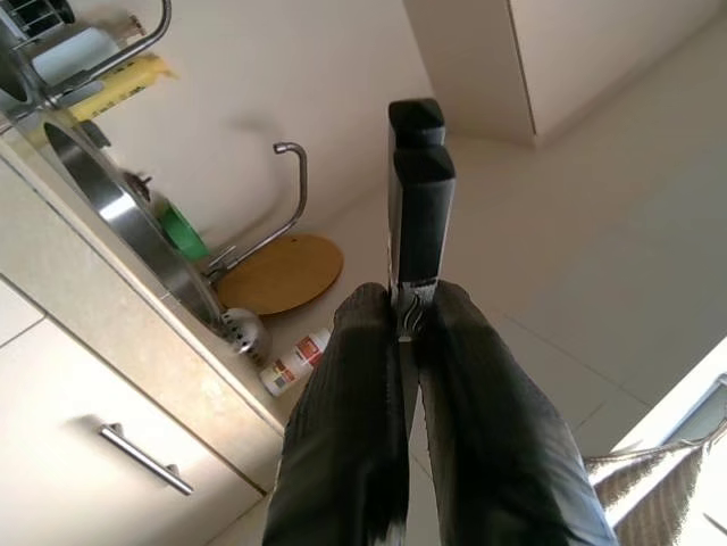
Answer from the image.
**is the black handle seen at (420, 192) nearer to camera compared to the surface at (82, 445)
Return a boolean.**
True

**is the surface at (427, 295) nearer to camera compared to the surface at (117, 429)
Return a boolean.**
True

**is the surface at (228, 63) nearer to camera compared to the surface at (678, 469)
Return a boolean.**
False

